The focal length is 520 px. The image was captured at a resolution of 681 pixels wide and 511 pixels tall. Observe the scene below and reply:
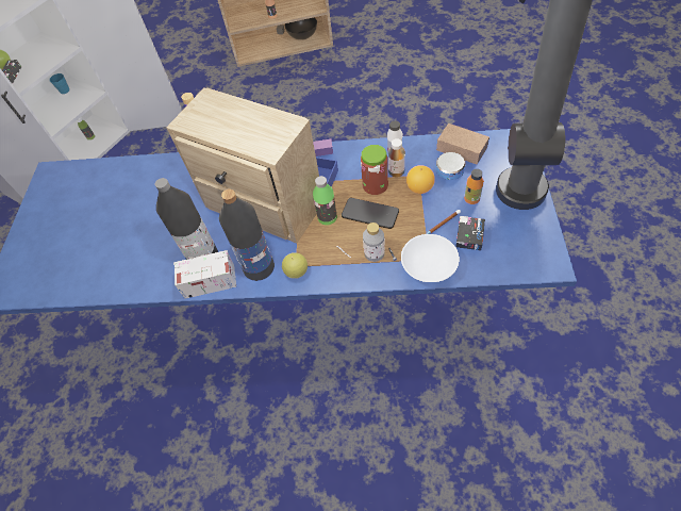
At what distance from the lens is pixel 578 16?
1044 millimetres

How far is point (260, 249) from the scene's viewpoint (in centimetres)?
129.6

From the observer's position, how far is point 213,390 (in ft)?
6.160

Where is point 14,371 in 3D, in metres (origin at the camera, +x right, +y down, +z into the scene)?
(-1.260, 0.446, 1.991)

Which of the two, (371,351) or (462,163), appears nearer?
(462,163)

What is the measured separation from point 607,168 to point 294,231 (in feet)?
5.247

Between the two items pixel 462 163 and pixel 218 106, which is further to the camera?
pixel 462 163

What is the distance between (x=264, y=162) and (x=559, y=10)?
0.697 meters

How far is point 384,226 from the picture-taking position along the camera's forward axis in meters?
1.443

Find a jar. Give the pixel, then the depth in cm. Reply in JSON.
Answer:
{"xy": [375, 169], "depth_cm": 142.0}

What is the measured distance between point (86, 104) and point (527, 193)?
2055 millimetres

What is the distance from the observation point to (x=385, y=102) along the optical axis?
2.633m

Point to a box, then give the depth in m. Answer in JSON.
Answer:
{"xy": [463, 143], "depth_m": 1.537}

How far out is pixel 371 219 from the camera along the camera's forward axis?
1458 millimetres

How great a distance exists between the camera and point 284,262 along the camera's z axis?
4.419ft

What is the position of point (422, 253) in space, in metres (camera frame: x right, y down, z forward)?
(0.222, -0.004, 1.386)

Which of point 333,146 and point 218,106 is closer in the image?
point 218,106

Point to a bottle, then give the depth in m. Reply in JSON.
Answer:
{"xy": [374, 243], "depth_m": 1.321}

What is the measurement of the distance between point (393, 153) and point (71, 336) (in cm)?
148.2

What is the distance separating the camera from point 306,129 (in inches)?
49.56

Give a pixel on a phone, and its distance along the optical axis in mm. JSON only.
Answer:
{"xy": [370, 213], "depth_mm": 1471}
